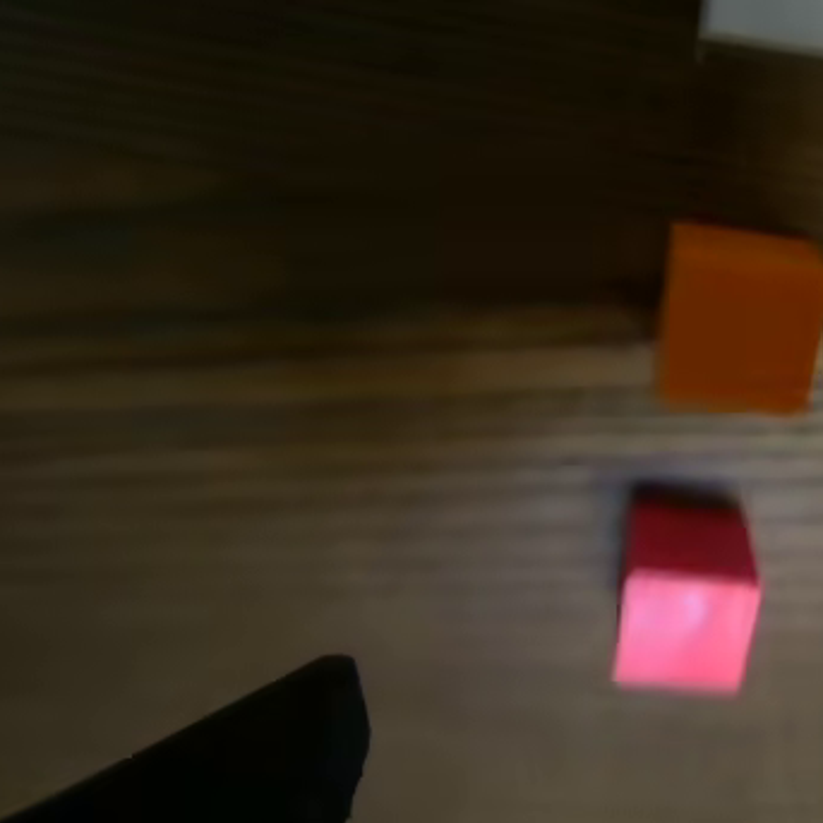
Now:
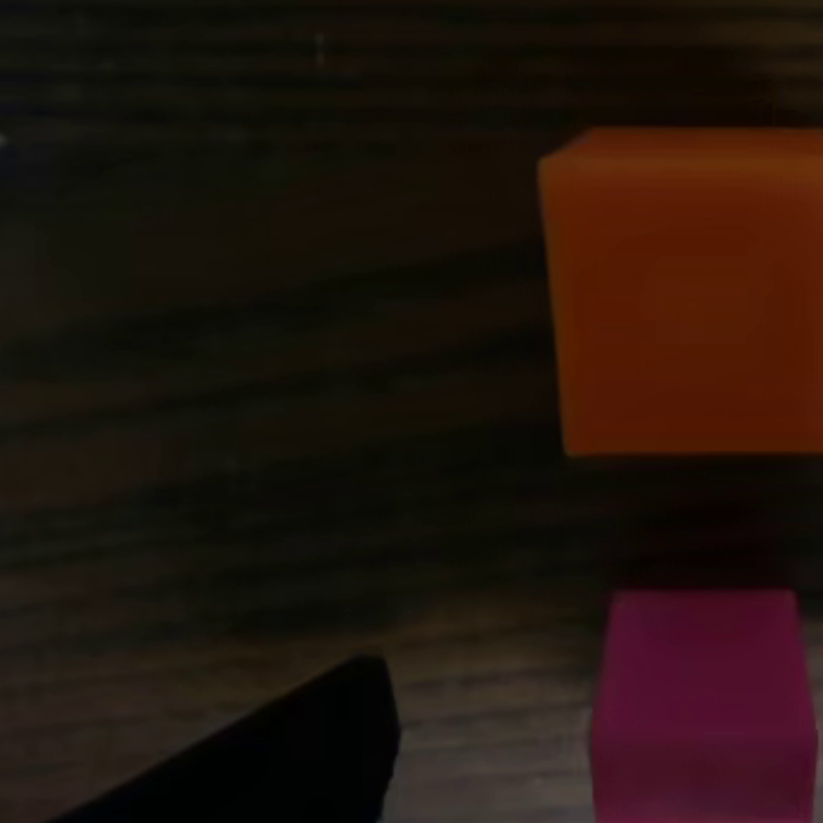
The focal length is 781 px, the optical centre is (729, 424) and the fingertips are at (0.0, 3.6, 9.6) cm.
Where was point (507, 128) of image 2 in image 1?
[639, 212]
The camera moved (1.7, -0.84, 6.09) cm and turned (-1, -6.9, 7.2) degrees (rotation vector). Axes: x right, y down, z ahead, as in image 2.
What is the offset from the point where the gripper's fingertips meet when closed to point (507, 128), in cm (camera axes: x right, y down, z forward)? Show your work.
Match in image 1: (639, 212)
Lens distortion: small
Corrected for the turn = (639, 212) rotated by (1, 6.9, -7.2) degrees = (706, 206)
Parallax in x = 706 - 507 = 199 px
Pixels from centre = 706 - 729 = -23 px
Depth = (focal length * move right - pixels from centre * move ahead) / parallax = (781 * 1.7 - (-23) * 6.09) / 199 = (1327.7 - (-140.07)) / 199 = 1467.77 / 199 = 7.4 cm
Right of the camera = (x - centre x) * depth / focal length = (507 - 729) * 7.4 / 781 = -2.1 cm
Down from the camera = (y - centre y) * depth / focal length = (128 - 424) * 7.4 / 781 = -2.8 cm
From the fingertips = (right, down, depth) - fingertips = (-2.1, -2.8, 7.4) - (0.0, 3.6, 9.6) = (-2.1, -6.4, -2.2) cm
Would the fingertips close on that exact spot? no
